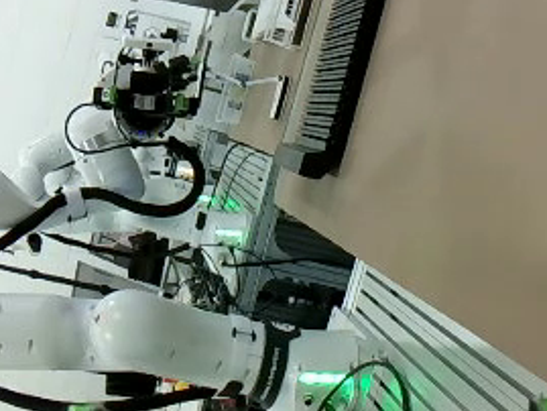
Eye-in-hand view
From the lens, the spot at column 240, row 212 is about two hundred thirty-one centimetres away.
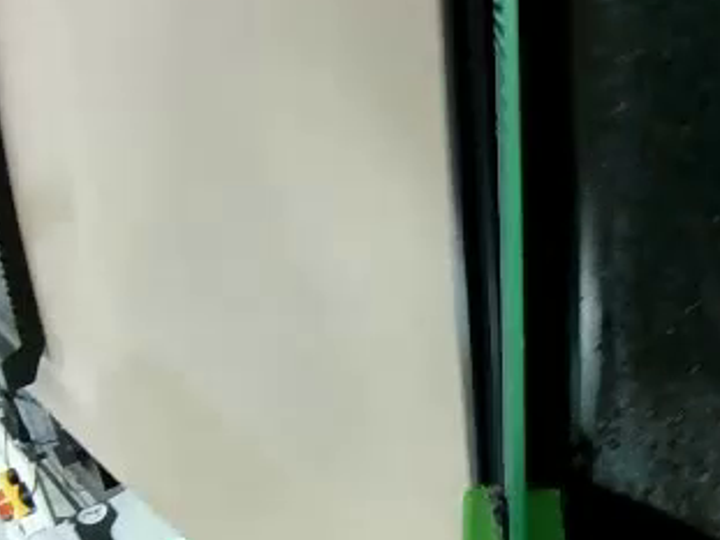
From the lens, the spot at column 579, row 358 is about twenty centimetres away.
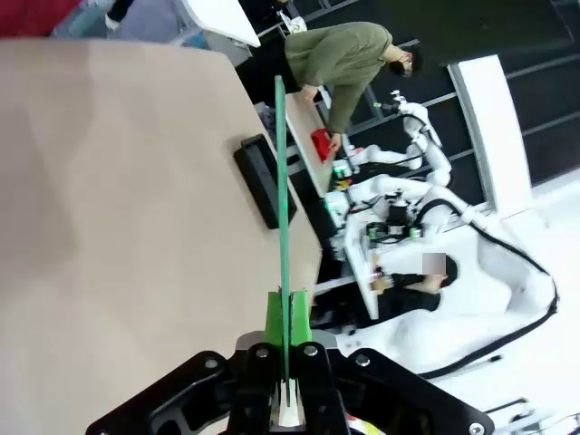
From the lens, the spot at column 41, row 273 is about nineteen centimetres away.
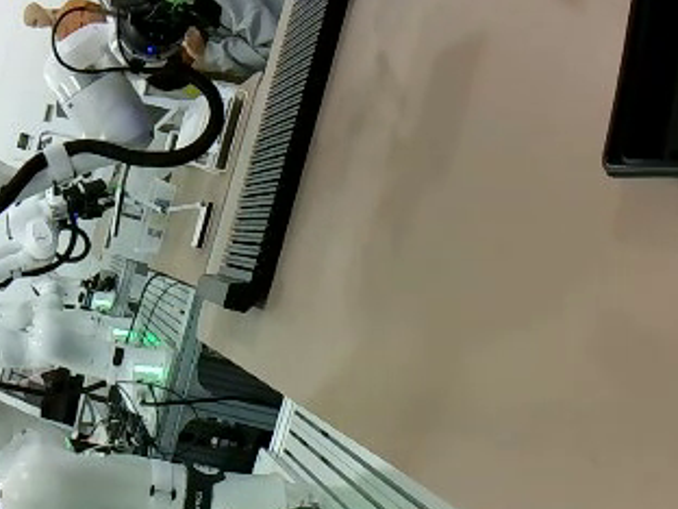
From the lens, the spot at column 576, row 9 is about forty-seven centimetres away.
